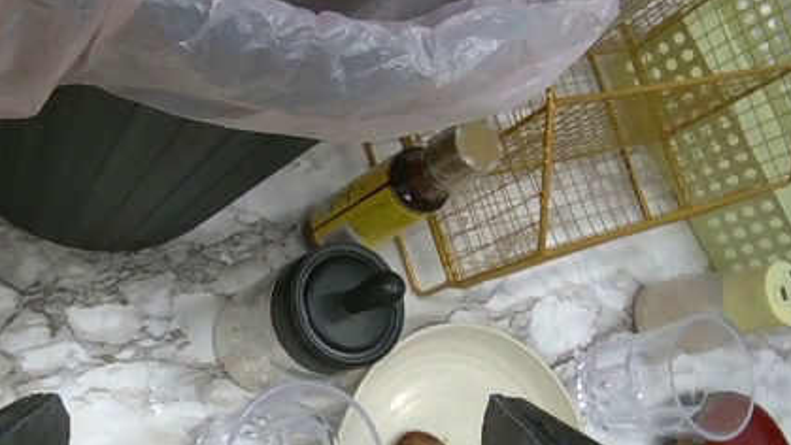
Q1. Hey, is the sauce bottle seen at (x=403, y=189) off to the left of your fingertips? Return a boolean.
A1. false

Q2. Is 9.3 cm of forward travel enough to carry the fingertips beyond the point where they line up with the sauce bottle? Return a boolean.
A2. false

